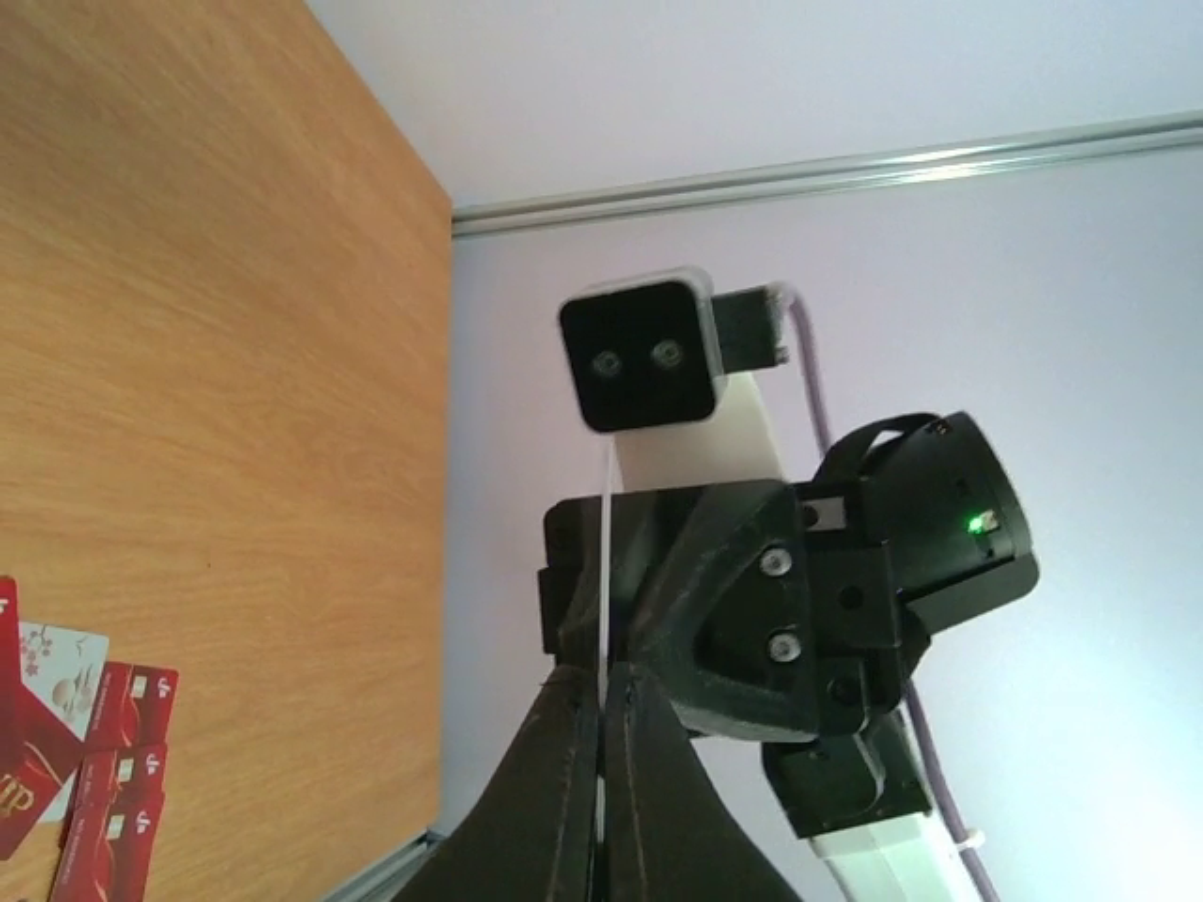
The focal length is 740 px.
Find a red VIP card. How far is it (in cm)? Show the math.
Pixel: (136, 696)
Opposite edges: (123, 746), (141, 666)
Span in pixels = sqrt((141 - 123)^2 + (746 - 666)^2) = 82 px
Physical span: about 4.1 cm
Depth = focal length * physical span / span in pixels = 740 * 4.1 / 82 = 37.0 cm
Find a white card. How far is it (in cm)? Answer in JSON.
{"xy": [61, 658], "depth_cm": 35.2}
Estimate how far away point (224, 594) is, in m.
0.467
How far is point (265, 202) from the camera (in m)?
0.539
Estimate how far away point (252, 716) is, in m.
0.485
